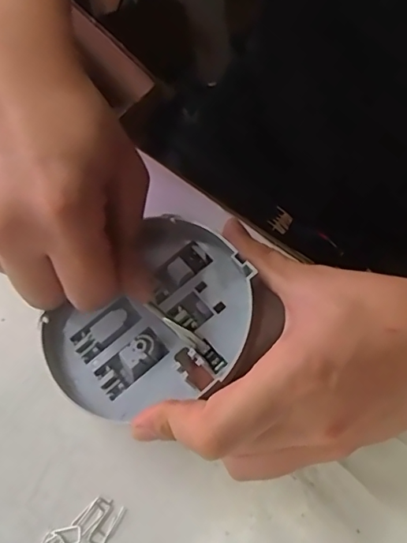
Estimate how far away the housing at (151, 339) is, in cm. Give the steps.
Endpoints: (70, 400), (235, 249)
True size ≈ 11.3 cm
Size in pixels = √((235 - 70)² + (400 - 249)²) = 224 px
Focal length ≈ 490 px
Distance = focal length × true size / size in pixels = 490 × 11.3 / 224 = 24.7 cm
